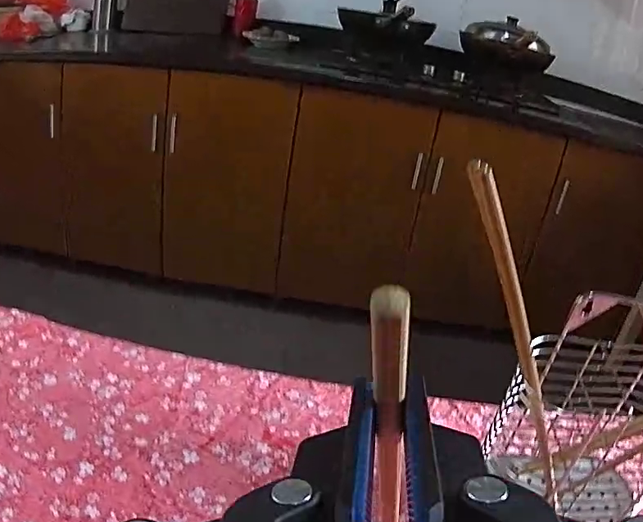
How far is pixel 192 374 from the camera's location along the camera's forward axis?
41.9 cm

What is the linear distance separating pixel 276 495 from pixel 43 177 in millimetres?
1710

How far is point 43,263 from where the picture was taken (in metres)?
1.64

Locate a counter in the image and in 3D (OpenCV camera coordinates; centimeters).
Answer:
[23,470], at (-22.0, 14.7, 29.5)

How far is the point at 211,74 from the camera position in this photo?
4.234 ft

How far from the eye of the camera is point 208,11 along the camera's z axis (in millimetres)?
1664

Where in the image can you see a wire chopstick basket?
(598, 429)

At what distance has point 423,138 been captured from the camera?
131.9 centimetres

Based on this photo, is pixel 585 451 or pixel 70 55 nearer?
pixel 585 451

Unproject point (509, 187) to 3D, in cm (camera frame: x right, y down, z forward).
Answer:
(53.1, -21.1, 135.5)

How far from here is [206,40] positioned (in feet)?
5.19

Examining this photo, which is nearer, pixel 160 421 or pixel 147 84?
pixel 160 421

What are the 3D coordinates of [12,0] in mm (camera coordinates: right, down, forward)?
(-1263, -1012, 1530)

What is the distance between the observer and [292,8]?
170.5 cm

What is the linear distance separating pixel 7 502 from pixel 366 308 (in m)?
1.37

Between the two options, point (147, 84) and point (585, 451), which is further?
point (147, 84)

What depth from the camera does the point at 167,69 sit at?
4.249 feet

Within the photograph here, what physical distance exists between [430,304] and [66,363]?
4.268 feet

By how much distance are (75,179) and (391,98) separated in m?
1.00
